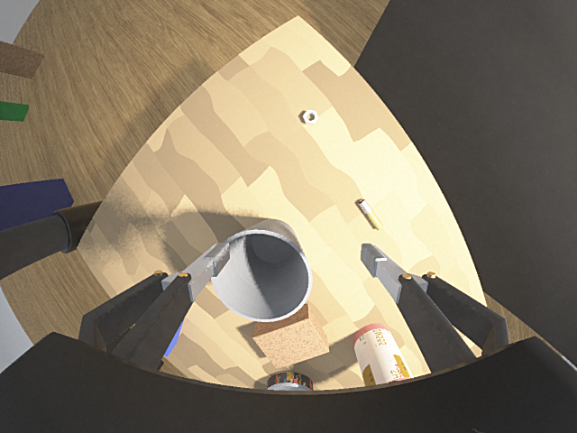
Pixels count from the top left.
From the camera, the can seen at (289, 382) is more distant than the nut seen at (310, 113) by five centimetres.
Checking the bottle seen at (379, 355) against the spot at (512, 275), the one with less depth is the bottle seen at (379, 355).
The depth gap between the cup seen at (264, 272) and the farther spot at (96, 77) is sixty-one centimetres.
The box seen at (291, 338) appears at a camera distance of twenty-eight centimetres.
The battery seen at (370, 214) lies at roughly twenty-seven centimetres from the camera.
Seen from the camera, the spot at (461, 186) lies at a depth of sixty-two centimetres.
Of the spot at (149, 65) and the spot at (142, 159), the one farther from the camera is the spot at (149, 65).
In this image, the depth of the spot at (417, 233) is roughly twenty-nine centimetres.
